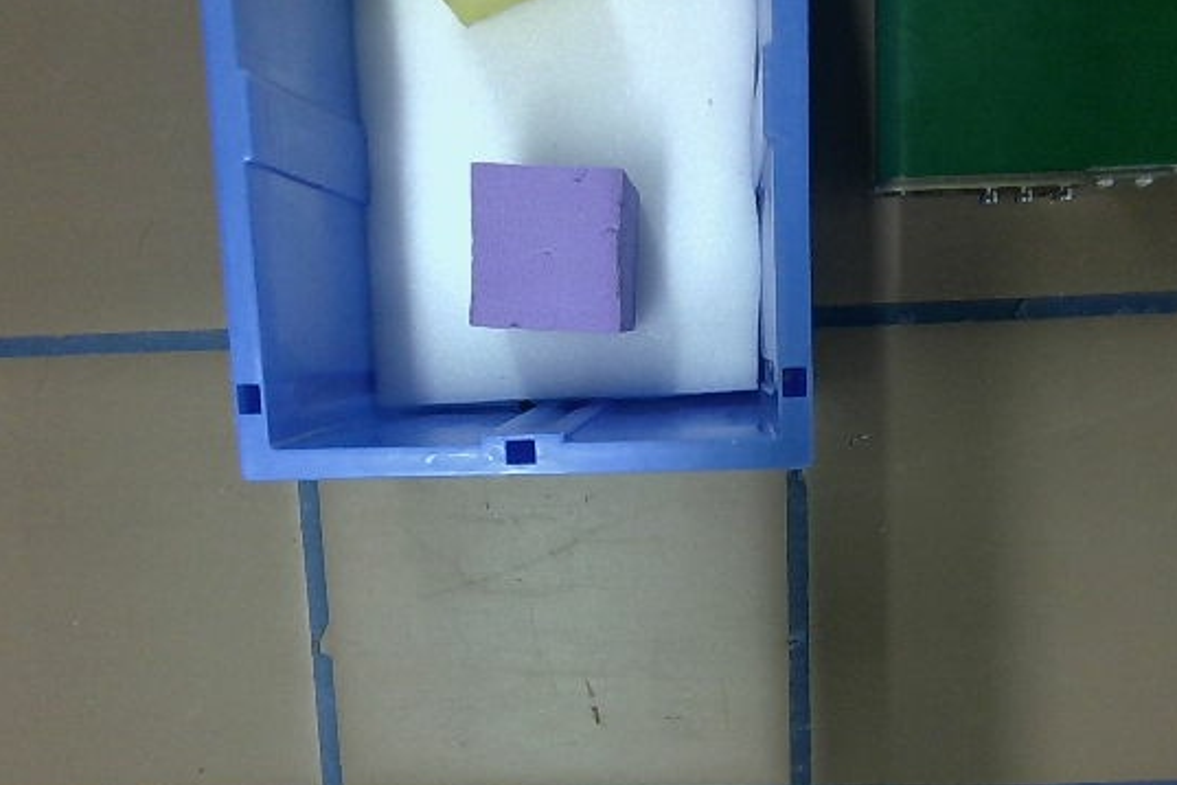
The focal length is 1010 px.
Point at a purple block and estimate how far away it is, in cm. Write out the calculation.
Pixel: (551, 248)
Edges: (552, 329), (555, 165)
Apparent size = sqrt((555 - 552)**2 + (329 - 165)**2) = 164 px
True size ~ 6.0 cm
Depth = focal length * true size / apparent size = 1010 * 6.0 / 164 = 37.0 cm
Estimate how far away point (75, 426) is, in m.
0.502
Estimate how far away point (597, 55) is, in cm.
42.4
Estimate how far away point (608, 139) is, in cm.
42.9
